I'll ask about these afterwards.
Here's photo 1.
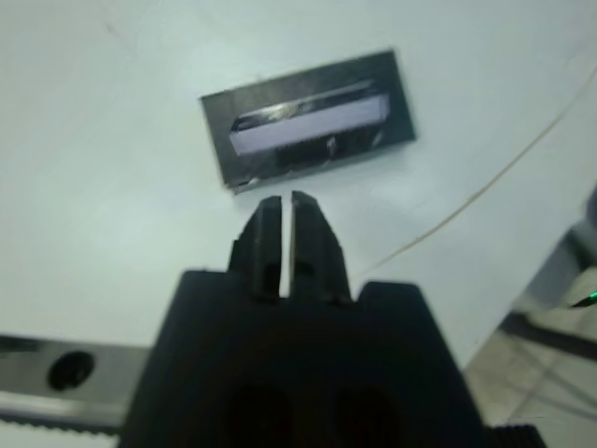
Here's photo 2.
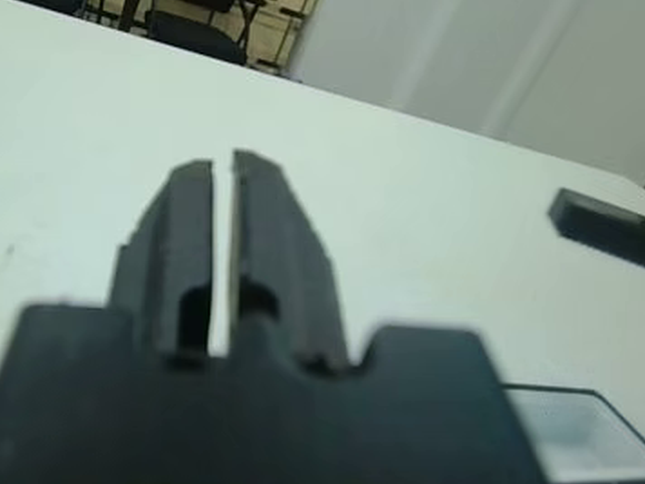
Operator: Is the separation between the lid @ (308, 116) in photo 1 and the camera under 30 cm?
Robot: Yes.
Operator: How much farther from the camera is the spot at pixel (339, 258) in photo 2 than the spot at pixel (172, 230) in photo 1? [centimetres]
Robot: 15.6 cm.
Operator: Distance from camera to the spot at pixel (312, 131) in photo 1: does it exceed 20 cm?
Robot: No.
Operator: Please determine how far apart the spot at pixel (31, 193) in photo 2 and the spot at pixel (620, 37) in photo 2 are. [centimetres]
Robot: 322.6 cm.
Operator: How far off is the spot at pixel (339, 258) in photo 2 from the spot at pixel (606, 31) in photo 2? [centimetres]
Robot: 317.4 cm.
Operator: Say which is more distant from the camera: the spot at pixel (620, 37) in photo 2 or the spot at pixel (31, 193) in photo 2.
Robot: The spot at pixel (620, 37) in photo 2.
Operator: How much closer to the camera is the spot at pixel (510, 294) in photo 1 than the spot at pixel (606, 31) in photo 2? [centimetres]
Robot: 279.8 cm.
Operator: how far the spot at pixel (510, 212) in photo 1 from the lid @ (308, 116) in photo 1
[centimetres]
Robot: 14.1 cm.
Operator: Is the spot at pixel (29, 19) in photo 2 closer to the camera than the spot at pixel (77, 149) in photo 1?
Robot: No.
